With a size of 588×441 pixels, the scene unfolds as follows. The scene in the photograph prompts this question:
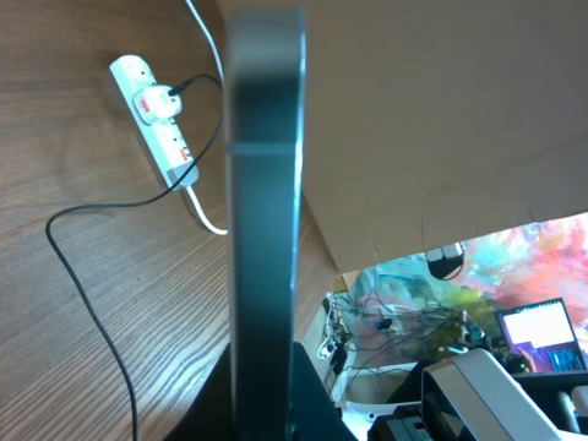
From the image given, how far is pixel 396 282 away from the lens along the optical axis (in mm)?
2583

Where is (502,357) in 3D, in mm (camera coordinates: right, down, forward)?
(1134, 746, 2234)

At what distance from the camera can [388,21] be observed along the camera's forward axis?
2.548 ft

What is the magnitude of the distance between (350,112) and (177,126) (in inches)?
15.92

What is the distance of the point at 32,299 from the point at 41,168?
0.147 meters

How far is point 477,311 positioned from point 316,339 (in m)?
0.984

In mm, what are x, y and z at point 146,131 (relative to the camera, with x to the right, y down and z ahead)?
(-218, -131, 571)

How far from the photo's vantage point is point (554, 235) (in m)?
2.290

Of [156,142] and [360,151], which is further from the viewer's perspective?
[360,151]

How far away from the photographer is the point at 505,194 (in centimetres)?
83.4

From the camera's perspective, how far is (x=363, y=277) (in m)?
2.656

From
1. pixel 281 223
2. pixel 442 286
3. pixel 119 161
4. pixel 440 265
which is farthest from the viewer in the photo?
pixel 442 286

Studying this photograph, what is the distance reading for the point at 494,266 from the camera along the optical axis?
2445 millimetres

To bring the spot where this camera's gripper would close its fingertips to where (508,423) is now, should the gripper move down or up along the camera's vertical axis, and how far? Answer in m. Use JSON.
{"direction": "down", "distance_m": 0.029}

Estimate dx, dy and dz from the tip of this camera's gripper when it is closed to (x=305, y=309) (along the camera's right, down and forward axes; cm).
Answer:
(3.1, 15.2, 74.2)

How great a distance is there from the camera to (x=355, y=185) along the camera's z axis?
36.58 inches

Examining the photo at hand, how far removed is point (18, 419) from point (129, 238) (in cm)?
22.9

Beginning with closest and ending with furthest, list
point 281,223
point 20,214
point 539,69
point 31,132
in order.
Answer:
1. point 281,223
2. point 20,214
3. point 31,132
4. point 539,69

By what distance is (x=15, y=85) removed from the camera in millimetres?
424

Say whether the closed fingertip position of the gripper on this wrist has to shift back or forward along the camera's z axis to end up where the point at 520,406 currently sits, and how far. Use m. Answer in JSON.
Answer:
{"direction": "forward", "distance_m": 0.035}

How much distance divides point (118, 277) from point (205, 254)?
0.540ft

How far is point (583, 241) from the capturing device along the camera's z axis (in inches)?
88.79

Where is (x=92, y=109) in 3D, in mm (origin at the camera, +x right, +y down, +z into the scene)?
(-268, -148, 508)

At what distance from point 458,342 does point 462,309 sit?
0.300 m

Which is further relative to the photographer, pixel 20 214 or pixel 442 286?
pixel 442 286

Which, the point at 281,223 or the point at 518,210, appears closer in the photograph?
the point at 281,223

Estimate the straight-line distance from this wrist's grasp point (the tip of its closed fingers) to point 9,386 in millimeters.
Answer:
370
